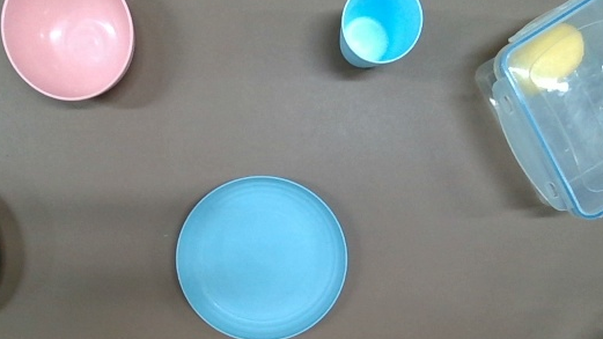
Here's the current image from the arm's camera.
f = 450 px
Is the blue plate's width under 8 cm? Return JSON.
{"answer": false}
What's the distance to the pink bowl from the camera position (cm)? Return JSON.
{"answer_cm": 48.8}
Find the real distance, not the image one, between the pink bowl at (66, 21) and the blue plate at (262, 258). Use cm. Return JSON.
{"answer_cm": 34.4}
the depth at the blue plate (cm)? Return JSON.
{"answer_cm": 54.1}
